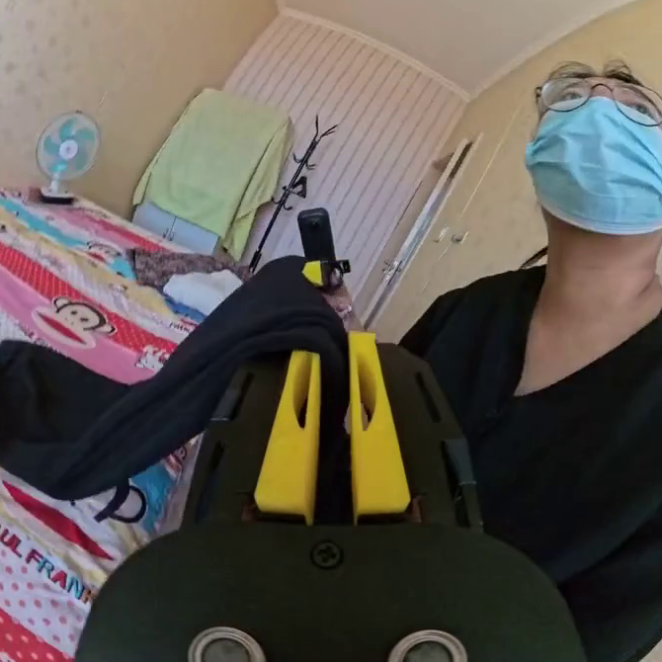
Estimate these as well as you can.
### Report the point-to-point distance between the spot at pixel (x=339, y=198) and the spot at pixel (x=393, y=124).
A) 0.40 m
B) 0.85 m
B) 0.85 m

### Looking at this photo, would you say the spot at pixel (x=235, y=207) is nearer to the camera than the spot at pixel (x=364, y=187)?
A) Yes
B) No
A) Yes

### How much farther from the viewer is the spot at pixel (x=339, y=198) than the spot at pixel (x=134, y=158)?
A) 1.11 m
B) 0.46 m
C) 0.72 m
C) 0.72 m

### How far off is the spot at pixel (x=218, y=163) from whoever took this picture?
A) 3.03 m
B) 1.79 m
B) 1.79 m

### Would you say the spot at pixel (x=437, y=121) lies more than 1 m from where the camera is?
A) Yes
B) No
A) Yes

### Give the depth of the spot at pixel (x=393, y=124) relative to the camera.
A) 0.84 m
B) 0.54 m
C) 2.03 m
D) 1.31 m
C) 2.03 m

